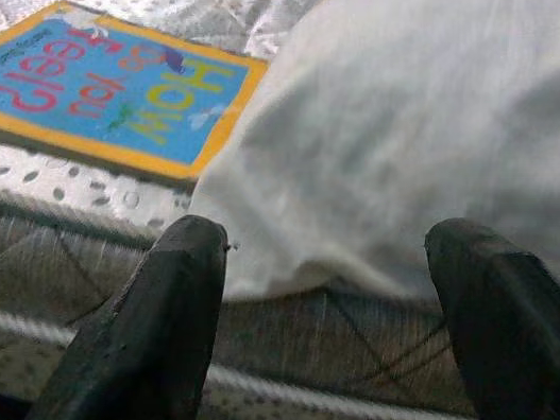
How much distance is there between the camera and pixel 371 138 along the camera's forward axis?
6.56 inches

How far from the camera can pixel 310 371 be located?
0.743 ft

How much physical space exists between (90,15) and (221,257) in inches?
14.07

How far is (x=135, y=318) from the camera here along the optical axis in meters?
0.062

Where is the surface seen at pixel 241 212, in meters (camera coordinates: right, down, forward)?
(-0.016, 0.001, 0.189)

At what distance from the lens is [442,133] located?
156 millimetres

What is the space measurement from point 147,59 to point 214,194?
197mm

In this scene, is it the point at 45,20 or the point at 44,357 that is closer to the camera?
the point at 44,357

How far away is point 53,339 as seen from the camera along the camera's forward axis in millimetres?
249

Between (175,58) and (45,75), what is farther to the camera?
(175,58)

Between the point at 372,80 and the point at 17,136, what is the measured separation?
0.680 feet

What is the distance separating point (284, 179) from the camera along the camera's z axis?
18.1 cm

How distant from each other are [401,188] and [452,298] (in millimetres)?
80

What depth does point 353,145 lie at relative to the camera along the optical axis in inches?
6.68

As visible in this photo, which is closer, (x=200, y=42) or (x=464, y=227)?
(x=464, y=227)

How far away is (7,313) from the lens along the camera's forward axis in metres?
0.244

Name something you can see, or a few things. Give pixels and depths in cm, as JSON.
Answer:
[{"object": "book", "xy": [104, 87], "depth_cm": 30.4}]

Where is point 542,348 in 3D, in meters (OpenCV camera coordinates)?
(0.036, 0.019, 0.059)
